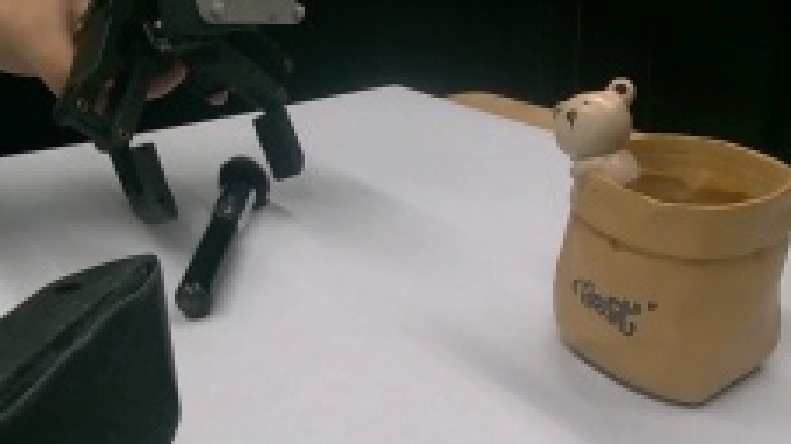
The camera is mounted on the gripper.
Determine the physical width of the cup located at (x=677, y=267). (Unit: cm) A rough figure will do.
8
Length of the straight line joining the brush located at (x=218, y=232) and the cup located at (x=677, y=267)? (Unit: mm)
239
